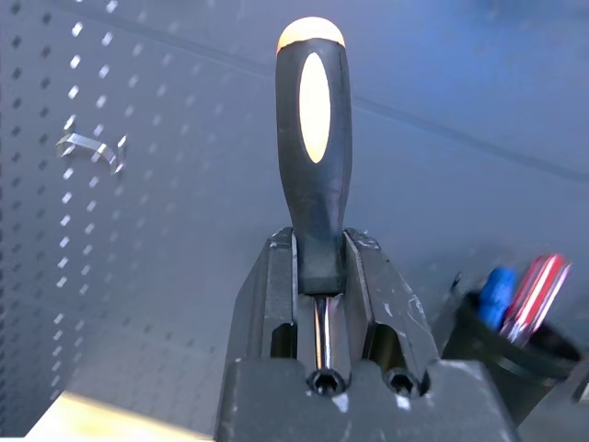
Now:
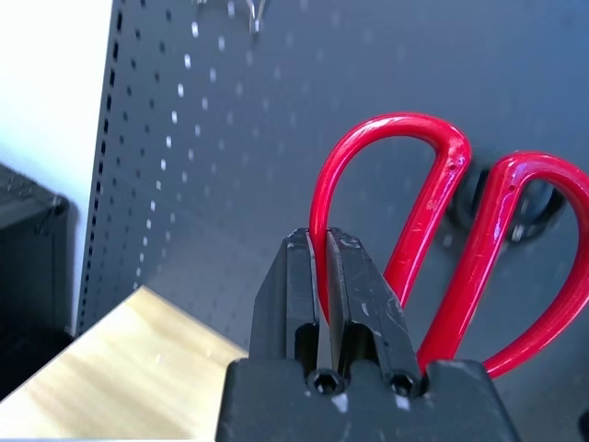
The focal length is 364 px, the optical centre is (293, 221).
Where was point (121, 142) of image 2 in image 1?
[17, 270]
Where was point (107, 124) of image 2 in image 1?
[1, 256]
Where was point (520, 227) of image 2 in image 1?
hidden
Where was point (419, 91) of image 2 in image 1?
[253, 199]
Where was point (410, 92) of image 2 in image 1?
[247, 200]
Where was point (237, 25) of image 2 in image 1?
[102, 168]
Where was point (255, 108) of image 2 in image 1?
[132, 226]
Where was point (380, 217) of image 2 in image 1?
hidden
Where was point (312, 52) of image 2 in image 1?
[167, 181]
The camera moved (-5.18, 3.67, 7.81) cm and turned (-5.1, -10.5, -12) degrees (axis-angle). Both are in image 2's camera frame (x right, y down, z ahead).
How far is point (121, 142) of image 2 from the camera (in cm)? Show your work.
In image 1: (17, 270)
Lens distortion: small
With the camera's turn undone = (17, 270) rotated by (5.1, 10.5, 12) degrees = (110, 189)
Disparity in y = 189 - 142 = 47 px
Pixels from centre = 189 - 221 = -32 px
Depth = (focal length · move down - pixels from centre · move ahead) / disparity = (364 · 3.67 - (-32) · 7.81) / 47 = (1335.88 - (-249.92)) / 47 = 1585.8 / 47 = 33.7 cm
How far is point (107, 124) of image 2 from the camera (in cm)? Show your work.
In image 1: (1, 256)
Lens distortion: small
With the camera's turn undone = (1, 256) rotated by (5.1, 10.5, 12) degrees = (99, 173)
Disparity in y = 173 - 124 = 49 px
Pixels from centre = 173 - 221 = -48 px
Depth = (focal length · move down - pixels from centre · move ahead) / disparity = (364 · 3.67 - (-48) · 7.81) / 49 = (1335.88 - (-374.88)) / 49 = 1710.76 / 49 = 34.9 cm
